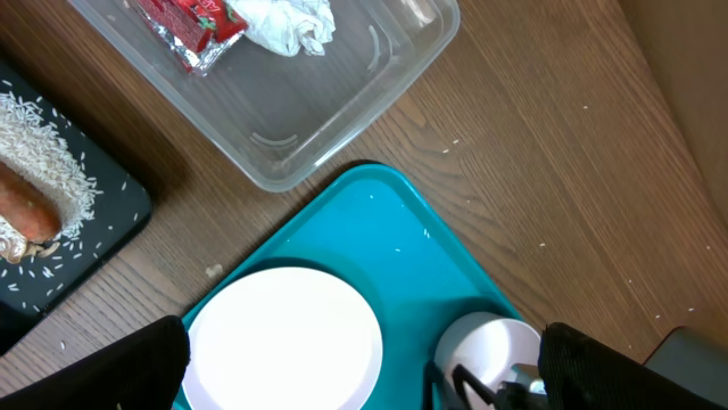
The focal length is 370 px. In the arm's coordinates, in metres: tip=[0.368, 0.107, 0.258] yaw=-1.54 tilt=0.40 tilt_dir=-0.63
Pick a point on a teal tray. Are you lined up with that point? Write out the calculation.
Teal tray: pixel (367, 234)
Spot straight below the gripper: (294, 204)
Error right in the picture ≈ 0.071 m
Error up in the picture ≈ -0.030 m
Picture right, in the arm's axes = (cos(yaw), sin(yaw)) = (cos(-1.54), sin(-1.54)) = (0.031, -1.000)
Picture up, in the arm's axes = (-sin(yaw), cos(yaw)) = (1.000, 0.031)
Move = error right × picture right + error up × picture up = 0.071 × (0.031, -1.000) + (-0.030) × (1.000, 0.031) = (-0.028, -0.072) m
New position = tip + move = (0.368, 0.107) + (-0.028, -0.072) = (0.340, 0.035) m
Distance to move = √((-0.028)² + (-0.072)²) = 0.077 m
Lined up (within 0.02 m)? 0.077 ≥ 0.02, so no
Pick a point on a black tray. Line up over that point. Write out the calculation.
Black tray: pixel (122, 205)
Spot straight below the gripper: (294, 204)
Error right in the picture ≈ -0.139 m
Error up in the picture ≈ 0.004 m
Picture right, in the arm's axes = (cos(yaw), sin(yaw)) = (cos(-1.54), sin(-1.54)) = (0.031, -1.000)
Picture up, in the arm's axes = (-sin(yaw), cos(yaw)) = (1.000, 0.031)
Move = error right × picture right + error up × picture up = -0.139 × (0.031, -1.000) + 0.004 × (1.000, 0.031) = (0.000, 0.139) m
New position = tip + move = (0.368, 0.107) + (0.000, 0.139) = (0.368, 0.246) m
Distance to move = √(0.000² + 0.139²) = 0.139 m
Lined up before the move (within 0.02 m)? 0.139 ≥ 0.02, so no
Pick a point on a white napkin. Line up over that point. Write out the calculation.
White napkin: pixel (291, 23)
Spot straight below the gripper: (294, 204)
Error right in the picture ≈ -0.003 m
Error up in the picture ≈ 0.144 m
Picture right, in the arm's axes = (cos(yaw), sin(yaw)) = (cos(-1.54), sin(-1.54)) = (0.031, -1.000)
Picture up, in the arm's axes = (-sin(yaw), cos(yaw)) = (1.000, 0.031)
Move = error right × picture right + error up × picture up = -0.003 × (0.031, -1.000) + 0.144 × (1.000, 0.031) = (0.144, 0.007) m
New position = tip + move = (0.368, 0.107) + (0.144, 0.007) = (0.512, 0.114) m
Distance to move = √(0.144² + 0.007²) = 0.144 m
Lined up before the move (within 0.02 m)? 0.144 ≥ 0.02, so no
